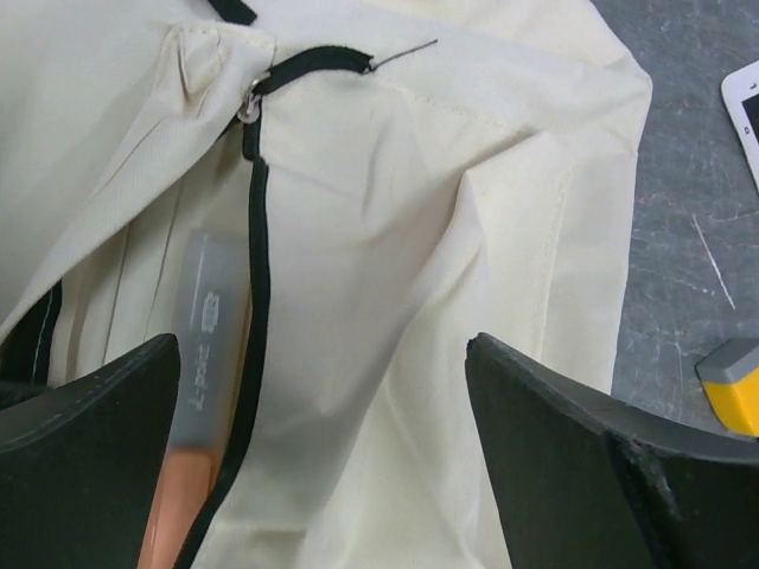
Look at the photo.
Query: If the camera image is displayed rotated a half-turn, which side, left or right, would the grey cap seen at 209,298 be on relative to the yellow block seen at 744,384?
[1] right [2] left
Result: [1] right
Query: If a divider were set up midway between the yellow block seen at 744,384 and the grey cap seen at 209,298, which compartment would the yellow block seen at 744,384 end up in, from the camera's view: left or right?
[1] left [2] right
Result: [2] right
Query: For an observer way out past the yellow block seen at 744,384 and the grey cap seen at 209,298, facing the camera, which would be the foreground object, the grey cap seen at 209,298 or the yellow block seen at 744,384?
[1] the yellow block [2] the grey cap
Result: [1] the yellow block
